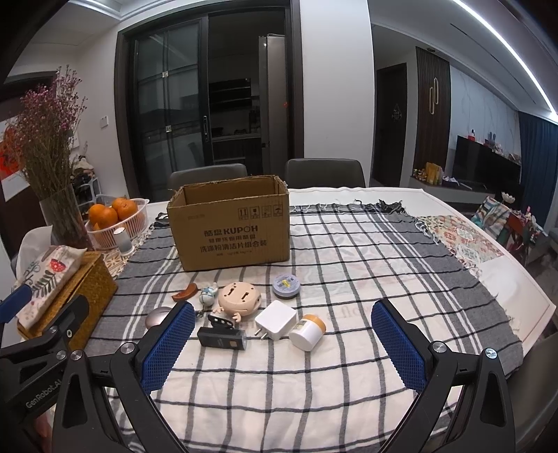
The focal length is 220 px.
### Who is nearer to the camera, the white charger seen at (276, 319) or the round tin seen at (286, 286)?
the white charger

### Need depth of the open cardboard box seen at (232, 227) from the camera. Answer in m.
0.387 m

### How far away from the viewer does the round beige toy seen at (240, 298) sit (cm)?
32.4 cm

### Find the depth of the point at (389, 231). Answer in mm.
557 mm

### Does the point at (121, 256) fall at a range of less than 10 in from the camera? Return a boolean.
false

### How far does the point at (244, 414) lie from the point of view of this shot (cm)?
19.5 cm

